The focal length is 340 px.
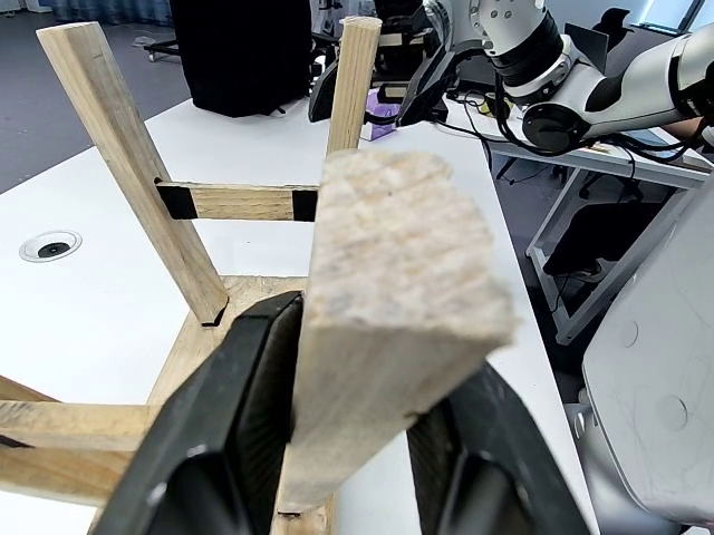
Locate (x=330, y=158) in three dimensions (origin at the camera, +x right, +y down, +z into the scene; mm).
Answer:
(-6, -29, 77)

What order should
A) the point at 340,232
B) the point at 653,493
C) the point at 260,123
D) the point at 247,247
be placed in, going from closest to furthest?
the point at 340,232 → the point at 653,493 → the point at 247,247 → the point at 260,123

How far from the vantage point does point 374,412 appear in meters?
0.064

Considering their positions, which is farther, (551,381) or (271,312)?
(551,381)

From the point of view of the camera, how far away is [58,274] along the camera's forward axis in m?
0.352

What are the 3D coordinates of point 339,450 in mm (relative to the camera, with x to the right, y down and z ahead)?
(-4, 41, 83)

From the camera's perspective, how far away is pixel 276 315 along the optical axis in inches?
2.94

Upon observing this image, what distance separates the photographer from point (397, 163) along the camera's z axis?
6.8 cm

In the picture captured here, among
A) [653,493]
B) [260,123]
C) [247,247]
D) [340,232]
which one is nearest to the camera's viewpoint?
[340,232]

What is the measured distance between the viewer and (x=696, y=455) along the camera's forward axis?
0.220 meters

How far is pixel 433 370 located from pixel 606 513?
0.320 meters

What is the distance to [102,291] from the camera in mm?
345

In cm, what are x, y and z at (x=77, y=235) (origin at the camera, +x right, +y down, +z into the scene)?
(-33.2, -5.9, 40.0)

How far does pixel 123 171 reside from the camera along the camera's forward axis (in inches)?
7.00

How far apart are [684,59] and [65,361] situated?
58.2 cm

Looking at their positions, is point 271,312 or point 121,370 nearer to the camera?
point 271,312

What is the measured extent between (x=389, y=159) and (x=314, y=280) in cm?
3.2

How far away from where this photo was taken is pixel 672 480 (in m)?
0.233

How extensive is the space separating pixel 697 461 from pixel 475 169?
23.82 inches

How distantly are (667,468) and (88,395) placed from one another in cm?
43.4

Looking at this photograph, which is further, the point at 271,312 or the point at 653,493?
the point at 653,493

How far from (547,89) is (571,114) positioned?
37 millimetres

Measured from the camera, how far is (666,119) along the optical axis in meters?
0.310
